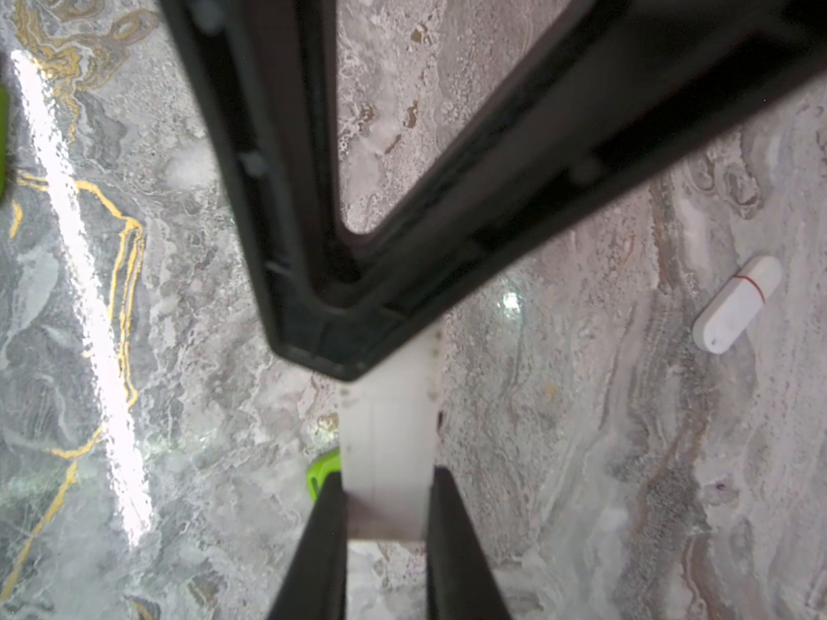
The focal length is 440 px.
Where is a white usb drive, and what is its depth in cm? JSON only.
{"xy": [732, 312], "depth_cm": 21.6}
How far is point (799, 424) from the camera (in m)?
0.233
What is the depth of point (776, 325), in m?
0.231
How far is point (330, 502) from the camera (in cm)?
8.0
